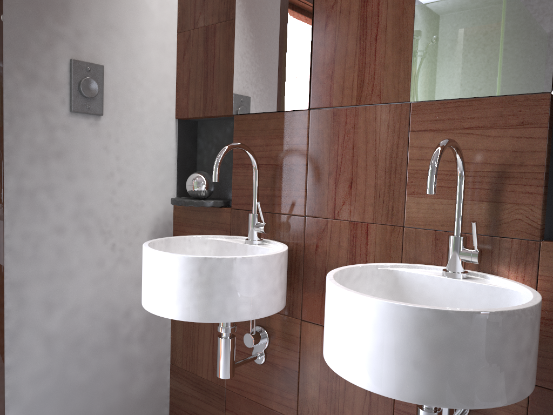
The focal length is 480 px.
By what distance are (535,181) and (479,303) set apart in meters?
0.29

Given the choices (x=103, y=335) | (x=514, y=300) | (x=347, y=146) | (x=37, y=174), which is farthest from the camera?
(x=103, y=335)

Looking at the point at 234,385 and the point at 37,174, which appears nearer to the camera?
the point at 37,174

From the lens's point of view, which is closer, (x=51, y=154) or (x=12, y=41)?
(x=12, y=41)

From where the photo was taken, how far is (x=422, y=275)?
113 centimetres

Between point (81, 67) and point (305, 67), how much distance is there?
0.71m

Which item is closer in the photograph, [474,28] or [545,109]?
[545,109]

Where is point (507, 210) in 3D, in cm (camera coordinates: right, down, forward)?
(52, 1, 108)

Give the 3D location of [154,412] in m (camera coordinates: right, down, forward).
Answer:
(-0.47, 0.79, 1.85)

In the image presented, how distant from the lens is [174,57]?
1794mm

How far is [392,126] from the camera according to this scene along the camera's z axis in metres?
1.25

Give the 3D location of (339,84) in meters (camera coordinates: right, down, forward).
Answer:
(0.18, -0.35, 1.35)

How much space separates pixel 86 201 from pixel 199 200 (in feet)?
1.20

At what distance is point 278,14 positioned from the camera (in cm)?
147

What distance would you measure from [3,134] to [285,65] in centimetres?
84

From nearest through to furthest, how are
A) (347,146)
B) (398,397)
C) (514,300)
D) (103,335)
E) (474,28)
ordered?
1. (398,397)
2. (514,300)
3. (474,28)
4. (347,146)
5. (103,335)

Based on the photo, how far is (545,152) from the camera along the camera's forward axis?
3.36ft

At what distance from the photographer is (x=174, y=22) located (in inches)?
70.2

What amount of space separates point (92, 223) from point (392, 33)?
3.60ft

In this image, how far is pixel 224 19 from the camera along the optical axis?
64.2 inches

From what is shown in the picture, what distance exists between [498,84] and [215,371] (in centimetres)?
129

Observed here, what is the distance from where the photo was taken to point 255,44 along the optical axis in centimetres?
154

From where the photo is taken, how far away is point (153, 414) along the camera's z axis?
1.84 metres
